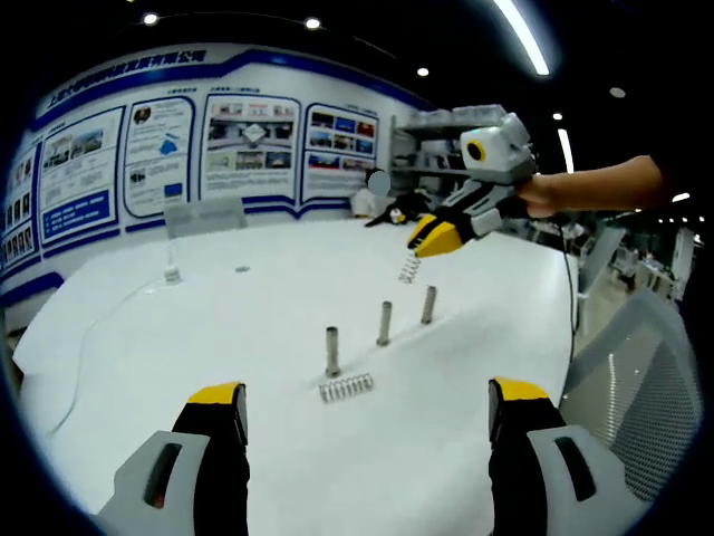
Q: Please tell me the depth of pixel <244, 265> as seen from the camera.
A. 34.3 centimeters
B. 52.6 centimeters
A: B
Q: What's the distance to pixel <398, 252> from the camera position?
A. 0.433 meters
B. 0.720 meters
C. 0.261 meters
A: B
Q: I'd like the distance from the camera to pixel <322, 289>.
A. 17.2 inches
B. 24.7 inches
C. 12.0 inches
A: A
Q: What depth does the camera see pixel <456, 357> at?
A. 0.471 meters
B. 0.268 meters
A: B
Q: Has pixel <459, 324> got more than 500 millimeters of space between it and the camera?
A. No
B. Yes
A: A
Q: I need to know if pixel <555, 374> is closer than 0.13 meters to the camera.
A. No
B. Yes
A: A
